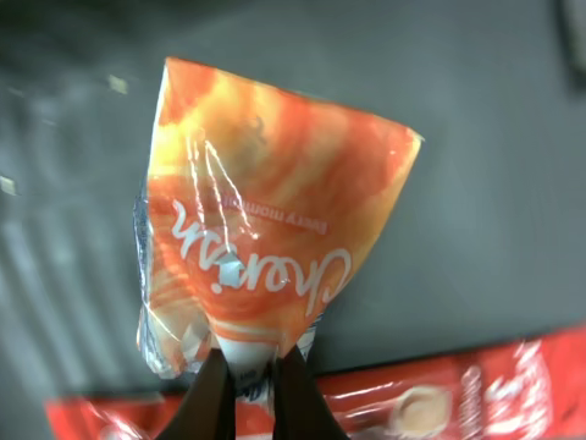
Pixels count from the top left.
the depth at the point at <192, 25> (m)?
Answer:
0.093 m
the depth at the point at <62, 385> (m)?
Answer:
0.112 m
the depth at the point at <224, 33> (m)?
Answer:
0.095 m
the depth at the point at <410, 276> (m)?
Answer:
0.112 m
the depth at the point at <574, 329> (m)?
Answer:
0.118 m
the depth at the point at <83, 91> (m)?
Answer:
0.096 m
